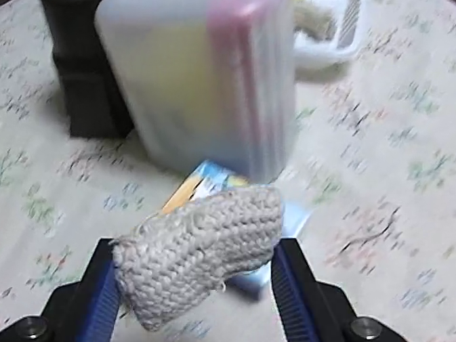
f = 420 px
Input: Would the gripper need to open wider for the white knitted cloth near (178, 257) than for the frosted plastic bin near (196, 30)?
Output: No
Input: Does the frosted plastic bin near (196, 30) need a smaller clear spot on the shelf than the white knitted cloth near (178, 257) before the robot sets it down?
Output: No
